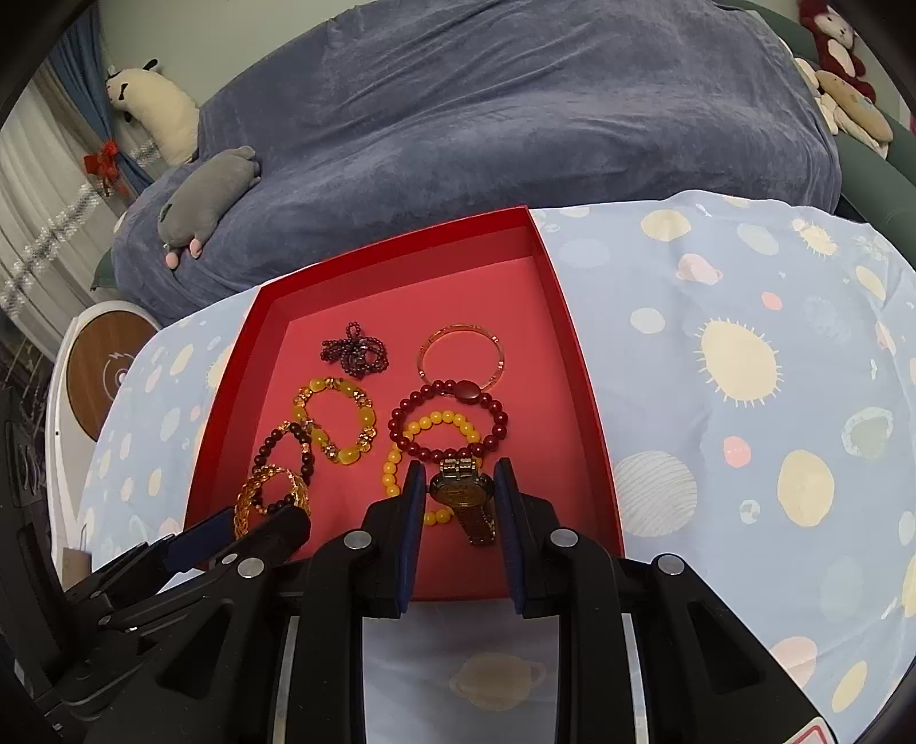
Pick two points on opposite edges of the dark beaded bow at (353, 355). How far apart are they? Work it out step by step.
Actual span: about 3.1 cm
Endpoints: (343, 369), (368, 336)
Span in pixels = sqrt((368 - 343)^2 + (369 - 336)^2) = 41 px
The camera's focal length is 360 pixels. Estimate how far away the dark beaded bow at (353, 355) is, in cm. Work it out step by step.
Depth = focal length * actual span / span in pixels = 360 * 3.1 / 41 = 27.2 cm
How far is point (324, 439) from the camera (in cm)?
22.2
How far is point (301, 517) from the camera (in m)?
0.14
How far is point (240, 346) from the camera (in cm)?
24.5
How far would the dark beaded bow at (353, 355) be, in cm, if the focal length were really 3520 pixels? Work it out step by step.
Depth = focal length * actual span / span in pixels = 3520 * 3.1 / 41 = 266.1 cm
